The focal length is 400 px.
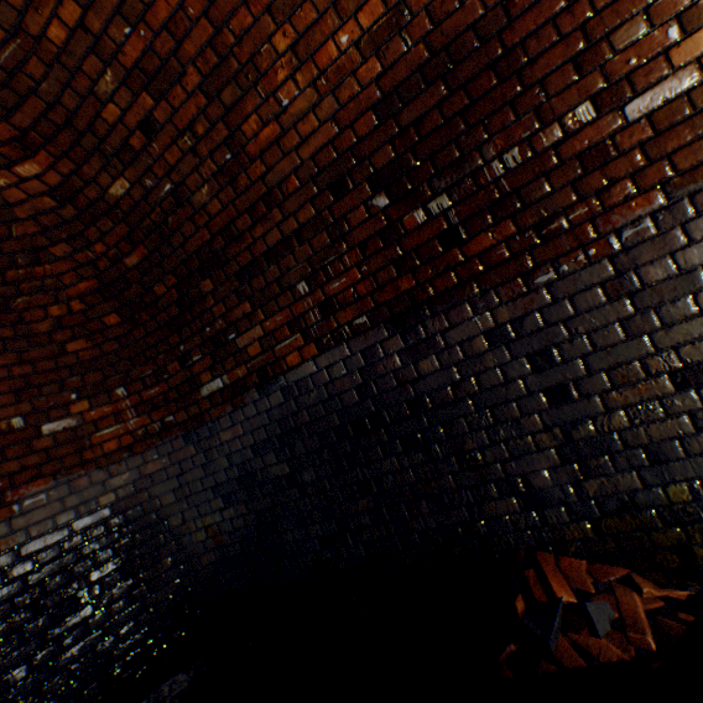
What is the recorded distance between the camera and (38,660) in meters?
2.58

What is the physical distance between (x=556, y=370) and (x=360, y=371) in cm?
106

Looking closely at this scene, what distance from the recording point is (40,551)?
9.04 ft

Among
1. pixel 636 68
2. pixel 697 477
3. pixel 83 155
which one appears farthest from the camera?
pixel 83 155

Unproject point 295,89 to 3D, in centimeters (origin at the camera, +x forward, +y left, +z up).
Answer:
(206, 30, 140)

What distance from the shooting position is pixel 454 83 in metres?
1.82

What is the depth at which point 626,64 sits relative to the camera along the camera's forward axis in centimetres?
156

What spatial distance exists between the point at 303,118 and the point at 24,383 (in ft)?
8.94

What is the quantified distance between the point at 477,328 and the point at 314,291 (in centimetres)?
100

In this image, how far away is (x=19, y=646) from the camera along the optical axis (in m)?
2.53

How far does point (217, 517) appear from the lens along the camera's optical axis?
3187 millimetres

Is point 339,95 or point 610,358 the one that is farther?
point 339,95

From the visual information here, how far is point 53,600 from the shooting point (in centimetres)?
273

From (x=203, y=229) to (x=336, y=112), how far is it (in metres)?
1.17

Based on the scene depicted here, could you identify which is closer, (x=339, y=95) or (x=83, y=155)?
(x=339, y=95)

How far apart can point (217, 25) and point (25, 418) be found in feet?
9.38

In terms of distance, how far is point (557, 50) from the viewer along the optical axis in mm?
1636

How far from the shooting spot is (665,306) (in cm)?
165

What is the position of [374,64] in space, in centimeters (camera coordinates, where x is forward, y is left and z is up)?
(190, -11, 142)

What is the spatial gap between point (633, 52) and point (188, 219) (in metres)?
2.50

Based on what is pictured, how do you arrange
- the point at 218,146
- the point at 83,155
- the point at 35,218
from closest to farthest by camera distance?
the point at 218,146 < the point at 83,155 < the point at 35,218

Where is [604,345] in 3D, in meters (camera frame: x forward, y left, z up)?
(1.78, -1.15, 0.03)
